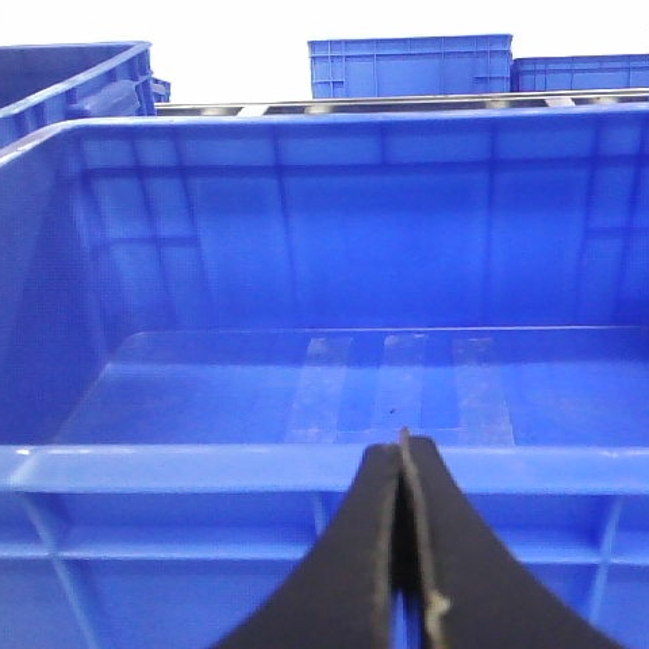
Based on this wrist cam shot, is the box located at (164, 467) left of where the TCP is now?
yes
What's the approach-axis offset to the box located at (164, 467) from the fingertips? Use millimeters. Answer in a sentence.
Projected onto the approach axis, the distance from the fingertips to the box located at (164, 467) comes to 31 millimeters.
